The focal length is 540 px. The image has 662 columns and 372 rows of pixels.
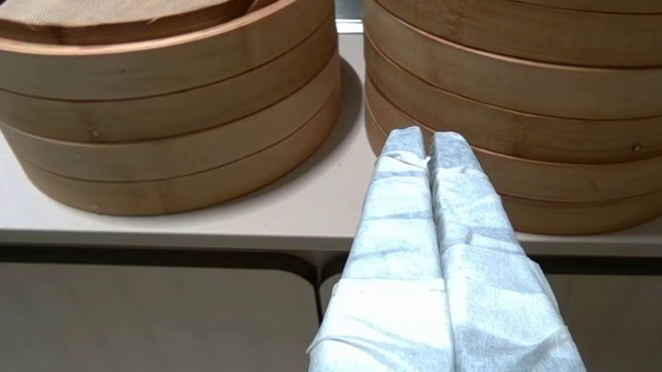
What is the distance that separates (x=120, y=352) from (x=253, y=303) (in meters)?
0.170

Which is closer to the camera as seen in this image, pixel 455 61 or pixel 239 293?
pixel 455 61

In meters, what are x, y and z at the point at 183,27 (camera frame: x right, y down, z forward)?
(-0.087, -0.094, 0.326)

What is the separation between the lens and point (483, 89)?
0.306 meters

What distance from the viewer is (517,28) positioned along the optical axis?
0.893ft

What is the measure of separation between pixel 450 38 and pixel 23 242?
1.161 feet

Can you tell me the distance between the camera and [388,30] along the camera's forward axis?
0.341 m

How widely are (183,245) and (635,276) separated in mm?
334

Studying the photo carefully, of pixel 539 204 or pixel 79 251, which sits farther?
pixel 79 251

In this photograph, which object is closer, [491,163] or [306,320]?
[491,163]

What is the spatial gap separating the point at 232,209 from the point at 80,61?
0.481 ft

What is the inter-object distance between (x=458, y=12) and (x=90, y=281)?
35.0cm

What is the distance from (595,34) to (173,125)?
0.259 metres

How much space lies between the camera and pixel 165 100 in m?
0.345

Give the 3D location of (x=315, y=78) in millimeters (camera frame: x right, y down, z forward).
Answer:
(-11, -81, 407)

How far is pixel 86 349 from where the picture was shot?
53.0 centimetres

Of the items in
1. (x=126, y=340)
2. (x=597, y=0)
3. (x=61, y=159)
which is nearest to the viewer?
(x=597, y=0)

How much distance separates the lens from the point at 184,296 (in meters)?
0.447

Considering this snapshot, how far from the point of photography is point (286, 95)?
1.268 ft

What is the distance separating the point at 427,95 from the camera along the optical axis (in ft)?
1.105

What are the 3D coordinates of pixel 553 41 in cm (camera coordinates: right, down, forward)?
(11.6, -7.5, 26.9)

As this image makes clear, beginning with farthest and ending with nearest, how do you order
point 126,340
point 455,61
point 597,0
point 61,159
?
point 126,340 > point 61,159 > point 455,61 > point 597,0

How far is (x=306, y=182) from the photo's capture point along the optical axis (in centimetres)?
42.6
